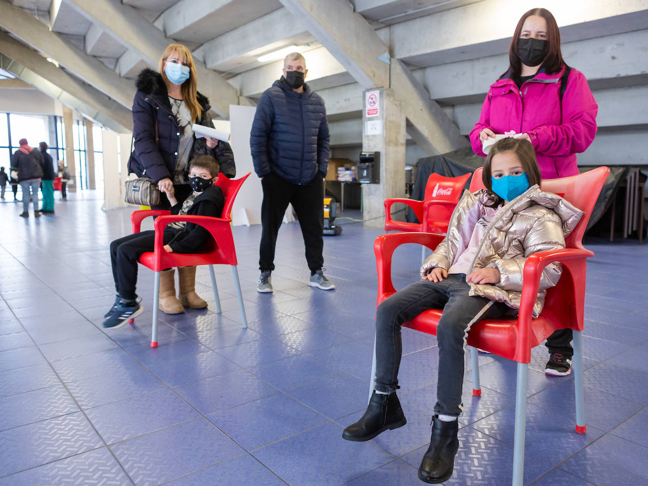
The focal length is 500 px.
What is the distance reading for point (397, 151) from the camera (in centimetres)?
750

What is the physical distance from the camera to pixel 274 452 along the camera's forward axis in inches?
56.3

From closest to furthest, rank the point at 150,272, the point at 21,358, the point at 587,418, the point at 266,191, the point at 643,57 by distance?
the point at 587,418 < the point at 21,358 < the point at 266,191 < the point at 150,272 < the point at 643,57

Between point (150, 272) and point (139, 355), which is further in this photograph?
point (150, 272)

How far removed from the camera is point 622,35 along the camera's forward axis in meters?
5.87

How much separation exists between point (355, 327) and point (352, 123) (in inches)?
341

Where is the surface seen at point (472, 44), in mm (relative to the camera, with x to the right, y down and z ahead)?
(1864, -2494, 6321)

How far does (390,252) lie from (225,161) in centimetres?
153

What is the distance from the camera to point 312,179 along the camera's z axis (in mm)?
3473

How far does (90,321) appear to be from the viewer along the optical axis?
2.72 m

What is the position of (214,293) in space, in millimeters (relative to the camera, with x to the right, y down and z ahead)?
(-609, 283, 2814)

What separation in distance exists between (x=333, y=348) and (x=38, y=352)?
1.31 metres

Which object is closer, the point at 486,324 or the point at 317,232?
the point at 486,324

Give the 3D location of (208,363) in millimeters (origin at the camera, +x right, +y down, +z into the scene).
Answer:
(-481, 505, 2111)

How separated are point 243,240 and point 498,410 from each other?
4620mm

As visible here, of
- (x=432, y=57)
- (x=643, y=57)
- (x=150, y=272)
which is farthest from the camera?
(x=432, y=57)

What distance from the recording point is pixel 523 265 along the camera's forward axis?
4.34 ft

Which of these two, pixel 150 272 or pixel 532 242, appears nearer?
pixel 532 242

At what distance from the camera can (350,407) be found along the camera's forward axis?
170cm

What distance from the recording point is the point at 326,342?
7.80 feet

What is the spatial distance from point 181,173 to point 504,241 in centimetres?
187

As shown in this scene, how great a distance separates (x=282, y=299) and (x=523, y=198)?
2003 millimetres

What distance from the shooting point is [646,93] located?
658 centimetres
